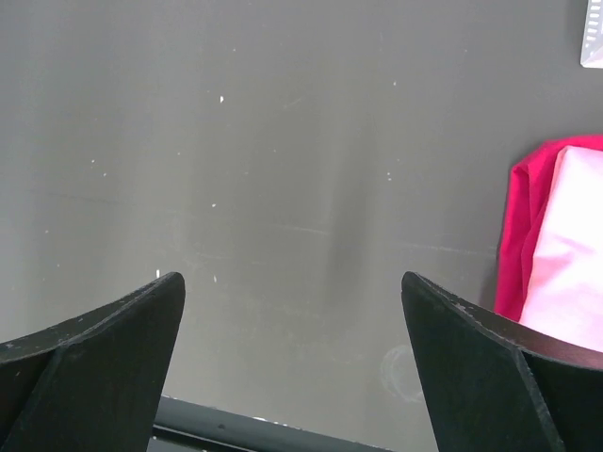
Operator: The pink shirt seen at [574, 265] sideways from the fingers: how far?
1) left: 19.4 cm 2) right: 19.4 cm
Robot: 2
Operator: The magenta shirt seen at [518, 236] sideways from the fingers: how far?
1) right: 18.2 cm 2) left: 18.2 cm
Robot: 1
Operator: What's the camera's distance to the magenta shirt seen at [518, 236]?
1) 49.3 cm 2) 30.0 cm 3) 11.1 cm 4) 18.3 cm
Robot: 2
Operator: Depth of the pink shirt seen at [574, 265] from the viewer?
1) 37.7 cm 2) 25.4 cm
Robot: 2
